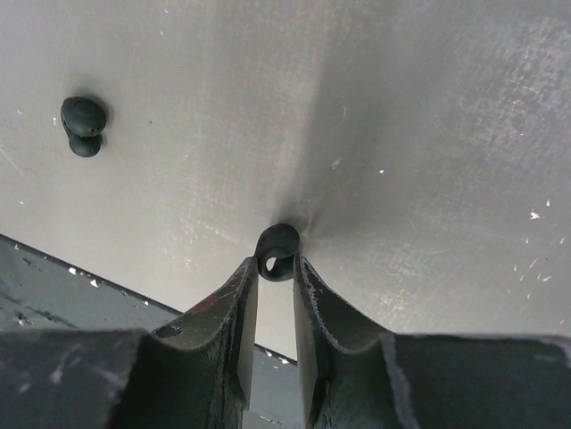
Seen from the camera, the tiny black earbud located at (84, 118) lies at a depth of 15 cm.
